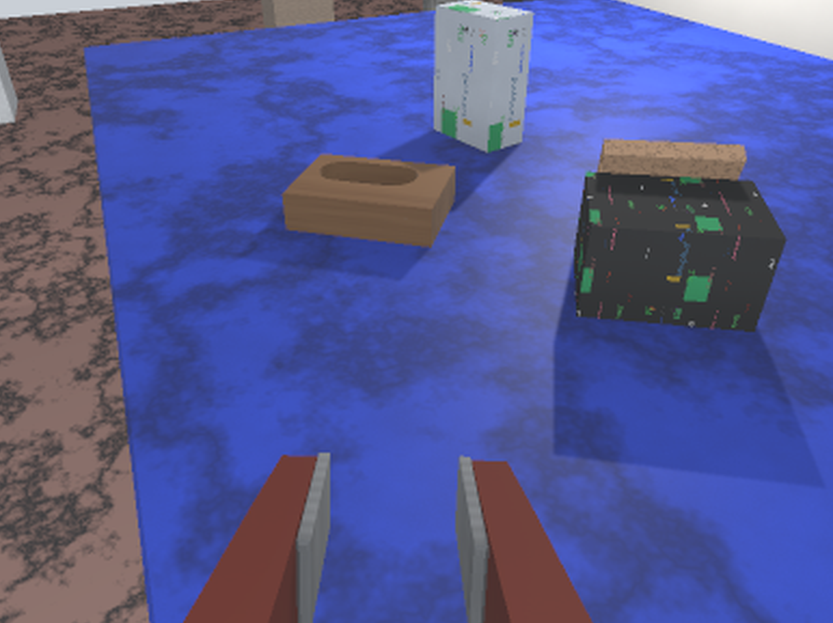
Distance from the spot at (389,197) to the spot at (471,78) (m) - 0.175m
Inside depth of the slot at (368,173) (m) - 0.014m
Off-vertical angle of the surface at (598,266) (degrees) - 0 degrees
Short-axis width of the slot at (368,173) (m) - 0.033m
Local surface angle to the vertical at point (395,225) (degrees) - 0 degrees
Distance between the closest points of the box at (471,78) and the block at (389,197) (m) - 0.096m
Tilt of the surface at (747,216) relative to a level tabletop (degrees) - 0 degrees
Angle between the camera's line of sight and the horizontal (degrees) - 34 degrees
